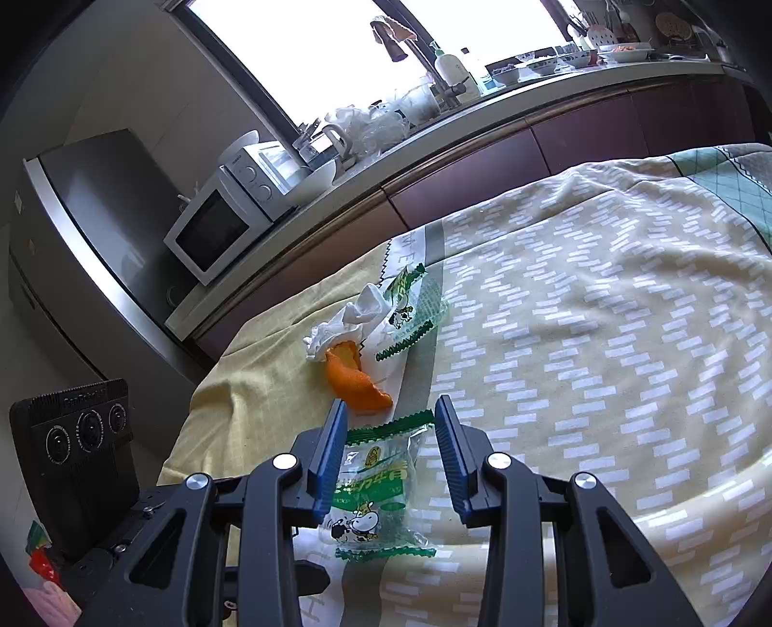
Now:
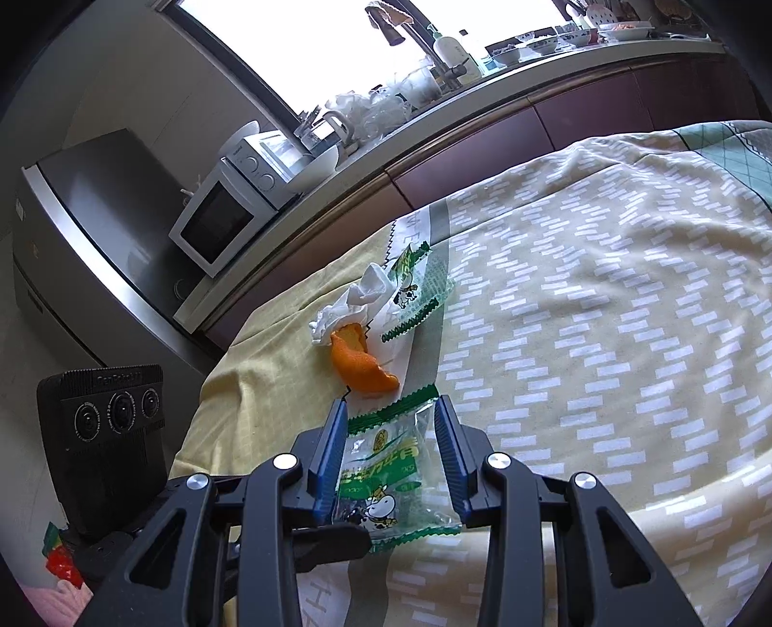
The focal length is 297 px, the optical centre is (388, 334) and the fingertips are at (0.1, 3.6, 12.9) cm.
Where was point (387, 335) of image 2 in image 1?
[381, 355]
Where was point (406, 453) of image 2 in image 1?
[395, 474]
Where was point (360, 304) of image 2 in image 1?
[356, 323]
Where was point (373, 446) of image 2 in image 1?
[366, 461]
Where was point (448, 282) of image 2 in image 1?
[441, 304]
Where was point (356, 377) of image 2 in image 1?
[350, 394]
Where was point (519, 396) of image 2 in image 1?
[509, 416]
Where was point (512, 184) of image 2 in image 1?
[506, 209]
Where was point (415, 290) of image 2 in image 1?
[410, 311]
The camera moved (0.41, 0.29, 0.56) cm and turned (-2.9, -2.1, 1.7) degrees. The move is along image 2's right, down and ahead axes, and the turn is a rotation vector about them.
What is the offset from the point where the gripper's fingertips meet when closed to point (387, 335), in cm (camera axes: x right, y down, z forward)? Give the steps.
Same point in image 1: (381, 355)
Lens distortion: small
Corrected for the turn = (381, 355) rotated by (2.9, 2.1, -1.7) degrees = (392, 340)
Shift in x = 392 - 387 = 5 px, too small to triangulate
Depth ≈ 20.0 cm
Right of the camera = (x - centre x) * depth / focal length = (387 - 388) * 20.0 / 297 = -0.1 cm
Down from the camera = (y - centre y) * depth / focal length = (335 - 334) * 20.0 / 297 = 0.1 cm
From the fingertips = (right, down, depth) - fingertips = (-0.1, 0.1, 20.0) - (0.1, 3.6, 12.9) = (-0.2, -3.5, 7.1) cm
If I closed now, would that point be between the fingertips? no
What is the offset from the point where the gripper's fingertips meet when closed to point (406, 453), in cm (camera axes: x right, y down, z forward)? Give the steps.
Same point in image 1: (395, 474)
Lens distortion: small
Corrected for the turn = (395, 474) rotated by (2.9, 2.1, -1.7) degrees = (409, 456)
Shift in x = 409 - 406 = 3 px, too small to triangulate
Depth ≈ 11.4 cm
Right of the camera ≈ 0.7 cm
Down from the camera ≈ 4.8 cm
From the fingertips = (right, down, depth) - fingertips = (0.7, 4.8, 11.4) - (0.1, 3.6, 12.9) = (0.6, 1.2, -1.5) cm
If I closed now, would that point be between the fingertips? yes
